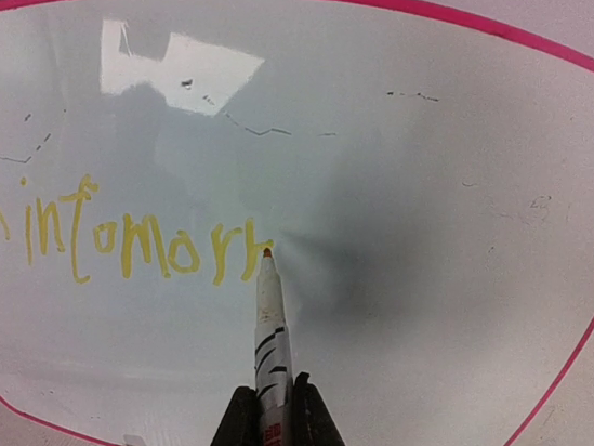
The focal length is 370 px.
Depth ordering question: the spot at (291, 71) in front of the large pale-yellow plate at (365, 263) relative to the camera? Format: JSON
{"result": null}
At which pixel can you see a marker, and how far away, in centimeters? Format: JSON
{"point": [272, 343], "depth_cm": 10.0}
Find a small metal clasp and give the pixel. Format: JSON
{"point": null}
